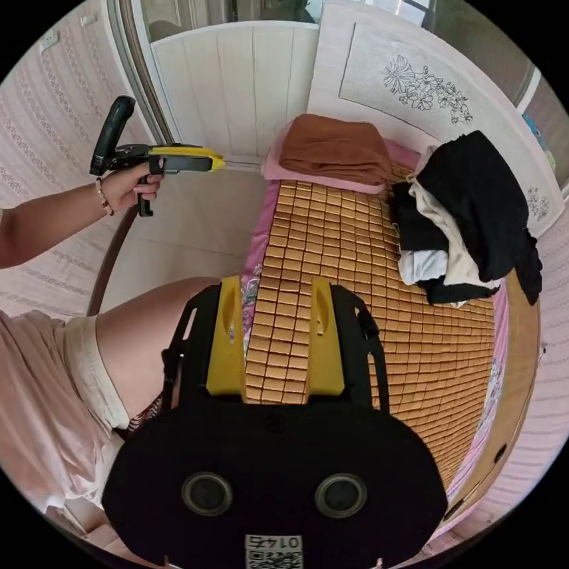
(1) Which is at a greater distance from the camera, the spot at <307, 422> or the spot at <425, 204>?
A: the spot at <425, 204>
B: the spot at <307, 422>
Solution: A
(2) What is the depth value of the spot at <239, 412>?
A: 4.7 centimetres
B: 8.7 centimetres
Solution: A
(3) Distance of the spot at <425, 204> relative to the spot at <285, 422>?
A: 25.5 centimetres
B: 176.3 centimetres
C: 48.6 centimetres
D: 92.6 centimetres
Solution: C
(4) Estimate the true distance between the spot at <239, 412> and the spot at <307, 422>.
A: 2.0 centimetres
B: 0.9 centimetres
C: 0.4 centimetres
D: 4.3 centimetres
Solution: A
